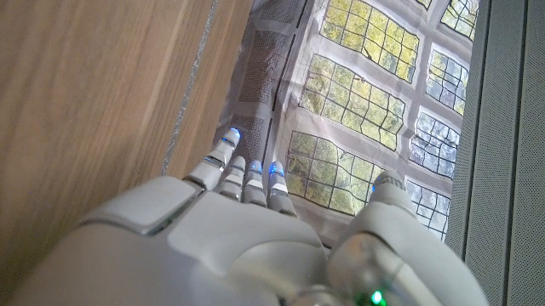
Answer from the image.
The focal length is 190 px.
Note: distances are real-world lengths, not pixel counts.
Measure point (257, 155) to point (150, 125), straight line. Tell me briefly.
They're about 33.2cm apart.
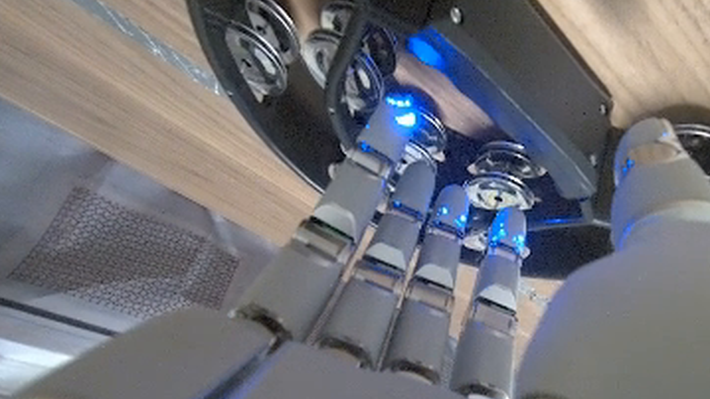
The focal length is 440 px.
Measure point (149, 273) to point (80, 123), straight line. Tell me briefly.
They're about 13.9cm apart.
